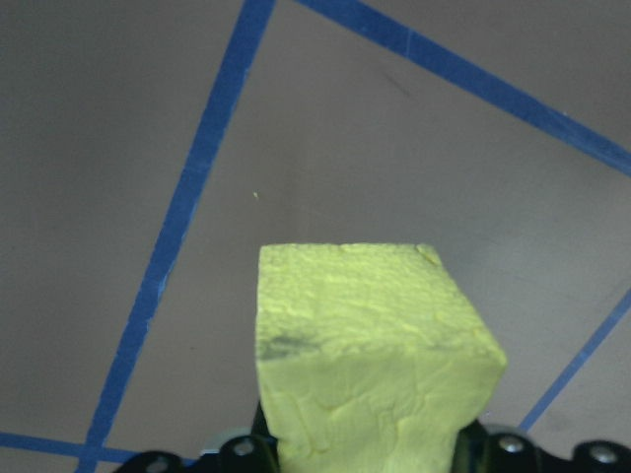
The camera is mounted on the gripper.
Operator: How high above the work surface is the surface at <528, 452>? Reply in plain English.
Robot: Its height is 118 mm.
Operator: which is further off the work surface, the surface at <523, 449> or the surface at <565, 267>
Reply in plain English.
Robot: It's the surface at <523, 449>.
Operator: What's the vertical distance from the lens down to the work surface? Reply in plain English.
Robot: It's 179 mm up.
